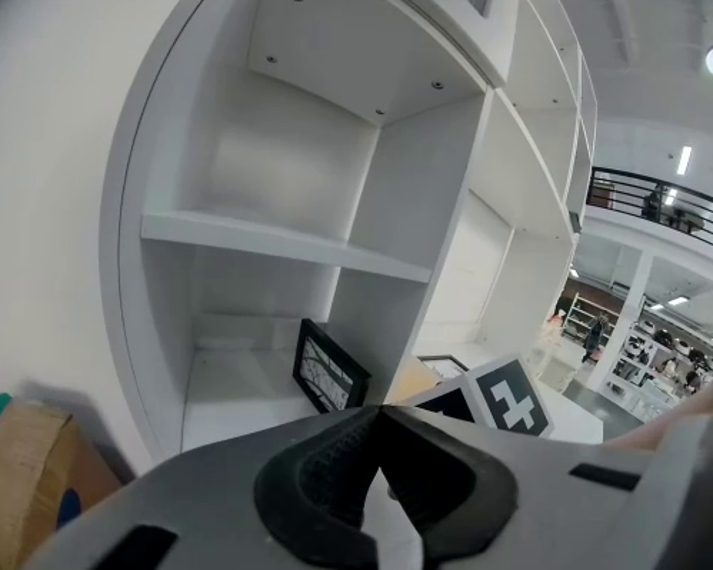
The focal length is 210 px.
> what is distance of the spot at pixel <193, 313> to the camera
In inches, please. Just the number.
13.0
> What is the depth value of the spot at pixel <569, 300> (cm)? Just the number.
513.9
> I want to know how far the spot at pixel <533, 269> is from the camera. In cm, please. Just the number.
65.7
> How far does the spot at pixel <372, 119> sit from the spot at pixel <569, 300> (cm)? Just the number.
844.2
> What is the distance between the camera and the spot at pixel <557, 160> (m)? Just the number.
0.384
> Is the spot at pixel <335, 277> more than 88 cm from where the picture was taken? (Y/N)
N.
